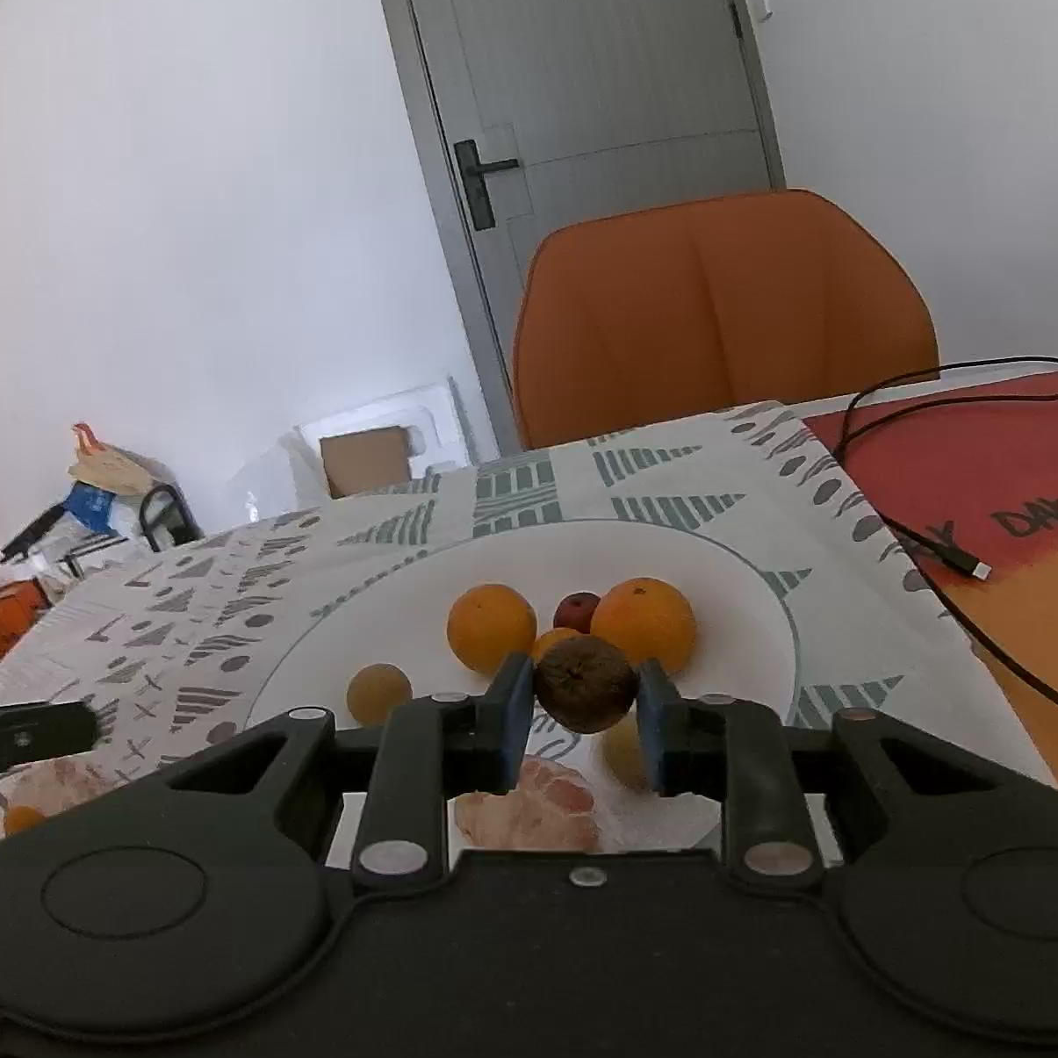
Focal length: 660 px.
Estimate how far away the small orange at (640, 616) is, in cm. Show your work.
Physical span ≈ 3.9 cm
Endpoints: (608, 592), (691, 653)
Span in pixels = √((691 - 608)² + (653 - 592)²) = 103 px
Depth = focal length · physical span / span in pixels = 660 · 3.9 / 103 = 25.0 cm
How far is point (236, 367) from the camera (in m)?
1.608
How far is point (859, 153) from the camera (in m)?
1.093
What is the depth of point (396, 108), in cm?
136.0
